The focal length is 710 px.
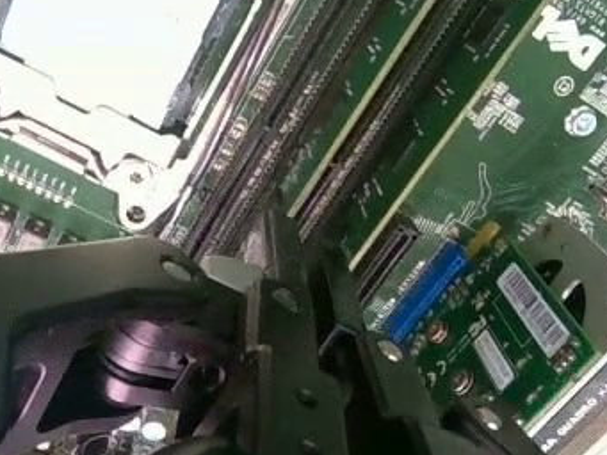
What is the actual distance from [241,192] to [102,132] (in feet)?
0.135

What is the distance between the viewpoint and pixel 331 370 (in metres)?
0.130

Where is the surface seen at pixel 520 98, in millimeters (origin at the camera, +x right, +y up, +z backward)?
(57, 34, -196)

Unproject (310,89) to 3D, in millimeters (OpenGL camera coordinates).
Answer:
(2, 35, -188)

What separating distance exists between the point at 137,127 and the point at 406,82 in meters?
0.070

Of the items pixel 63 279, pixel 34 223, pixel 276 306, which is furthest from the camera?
pixel 34 223

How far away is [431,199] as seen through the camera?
207mm

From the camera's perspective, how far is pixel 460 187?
0.205 metres

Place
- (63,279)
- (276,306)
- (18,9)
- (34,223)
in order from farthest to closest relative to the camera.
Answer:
(34,223) → (18,9) → (276,306) → (63,279)

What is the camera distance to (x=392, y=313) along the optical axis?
0.220 meters

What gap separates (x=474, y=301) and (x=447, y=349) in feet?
0.048

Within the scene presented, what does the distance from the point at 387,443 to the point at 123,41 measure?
11.7cm

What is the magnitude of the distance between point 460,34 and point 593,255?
0.203ft

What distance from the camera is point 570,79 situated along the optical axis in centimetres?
19.5

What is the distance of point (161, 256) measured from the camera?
0.118 m

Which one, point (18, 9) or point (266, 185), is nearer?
point (18, 9)

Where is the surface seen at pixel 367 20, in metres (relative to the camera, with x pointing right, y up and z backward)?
(0.015, 0.051, -0.181)

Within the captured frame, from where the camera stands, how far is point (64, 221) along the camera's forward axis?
19.9 cm

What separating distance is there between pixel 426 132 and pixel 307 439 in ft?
0.342

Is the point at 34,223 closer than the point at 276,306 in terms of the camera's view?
No

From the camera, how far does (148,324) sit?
11.1 cm

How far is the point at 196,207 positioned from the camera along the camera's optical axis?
20.0 centimetres

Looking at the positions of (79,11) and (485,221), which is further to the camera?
(485,221)
